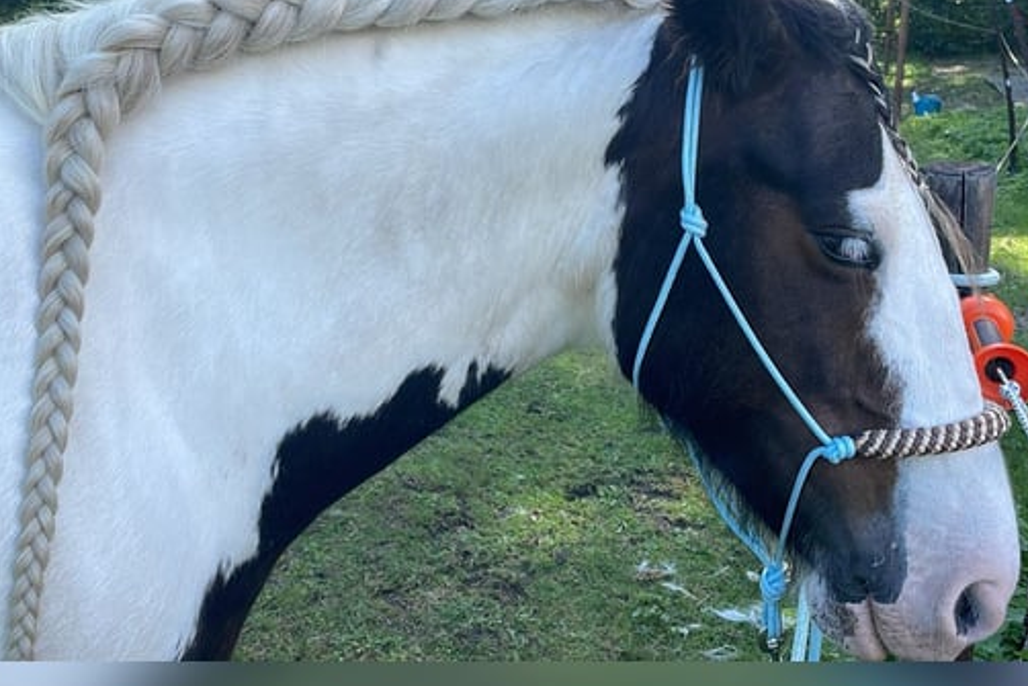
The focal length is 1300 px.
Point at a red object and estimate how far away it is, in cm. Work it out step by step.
Pixel: (998, 349)
Opposite edges: (971, 295), (1024, 400)
Size in the image = sqrt((1024 - 971)^2 + (400 - 295)^2) = 118 px
Physical size ≈ 11.4 cm
Distance = focal length * physical size / size in the image = 1300 * 11.4 / 118 = 125.6 cm
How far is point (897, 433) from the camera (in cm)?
111.7
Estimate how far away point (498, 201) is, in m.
1.184
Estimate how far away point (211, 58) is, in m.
1.159
